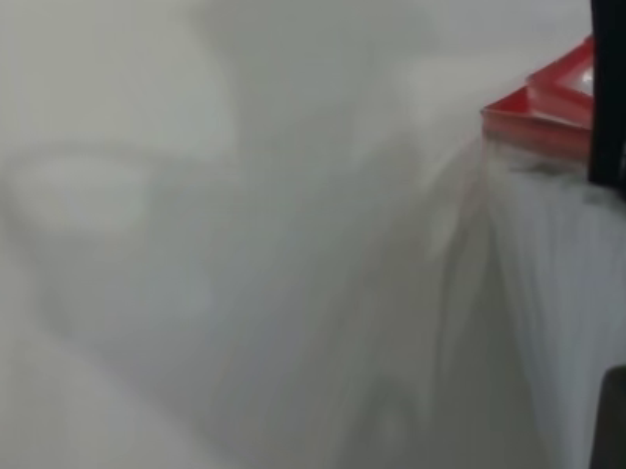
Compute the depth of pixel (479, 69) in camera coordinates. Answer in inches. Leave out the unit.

15.6

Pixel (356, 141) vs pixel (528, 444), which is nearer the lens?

pixel (528, 444)

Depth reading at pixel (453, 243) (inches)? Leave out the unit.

13.3

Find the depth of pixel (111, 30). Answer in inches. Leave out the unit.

14.3

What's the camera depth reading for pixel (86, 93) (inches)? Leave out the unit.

13.5

